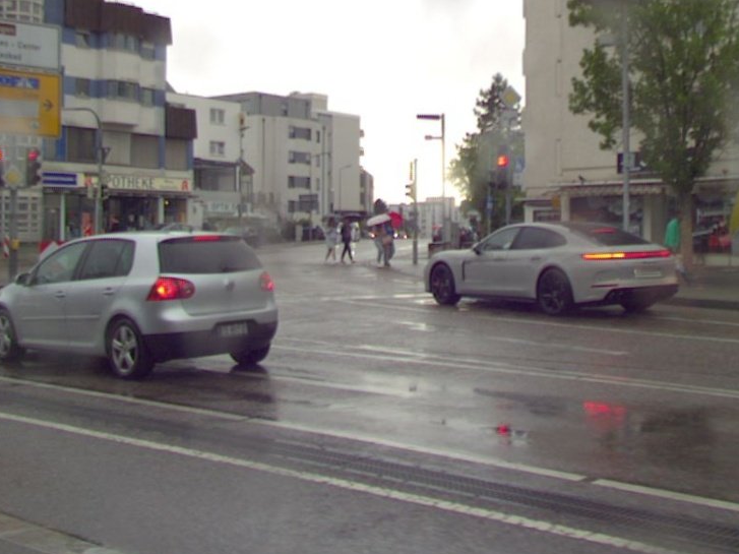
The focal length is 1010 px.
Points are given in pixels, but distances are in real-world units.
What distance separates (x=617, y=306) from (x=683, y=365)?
218 inches

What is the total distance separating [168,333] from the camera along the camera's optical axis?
32.7 ft

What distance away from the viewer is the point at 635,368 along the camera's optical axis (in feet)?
30.8

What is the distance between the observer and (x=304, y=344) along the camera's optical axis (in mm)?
11868

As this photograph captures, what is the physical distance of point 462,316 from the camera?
1434 centimetres

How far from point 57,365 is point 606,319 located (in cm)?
694

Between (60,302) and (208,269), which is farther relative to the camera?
(60,302)

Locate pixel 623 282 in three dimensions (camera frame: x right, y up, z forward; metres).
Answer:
(3.72, -0.06, 14.87)

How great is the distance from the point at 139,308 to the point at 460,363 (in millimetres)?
3207

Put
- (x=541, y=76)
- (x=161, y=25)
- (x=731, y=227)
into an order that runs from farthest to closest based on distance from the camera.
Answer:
1. (x=161, y=25)
2. (x=541, y=76)
3. (x=731, y=227)

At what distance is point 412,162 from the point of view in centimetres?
3478

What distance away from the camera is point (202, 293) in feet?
32.9

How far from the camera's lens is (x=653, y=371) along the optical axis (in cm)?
915

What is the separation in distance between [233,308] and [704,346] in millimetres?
4895

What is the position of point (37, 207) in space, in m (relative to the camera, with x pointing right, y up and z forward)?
(-18.48, 3.75, 56.29)

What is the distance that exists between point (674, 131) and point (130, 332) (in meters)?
16.6

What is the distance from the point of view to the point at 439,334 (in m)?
12.3

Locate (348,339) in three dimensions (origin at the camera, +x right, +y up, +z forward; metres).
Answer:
(-0.25, -0.72, 12.22)

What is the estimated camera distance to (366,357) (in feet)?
34.7

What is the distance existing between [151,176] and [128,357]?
56.5 metres

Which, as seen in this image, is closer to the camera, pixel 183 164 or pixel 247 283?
pixel 247 283

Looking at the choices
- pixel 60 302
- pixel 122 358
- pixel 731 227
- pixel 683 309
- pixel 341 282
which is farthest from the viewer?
pixel 731 227

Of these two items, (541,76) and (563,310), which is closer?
(563,310)
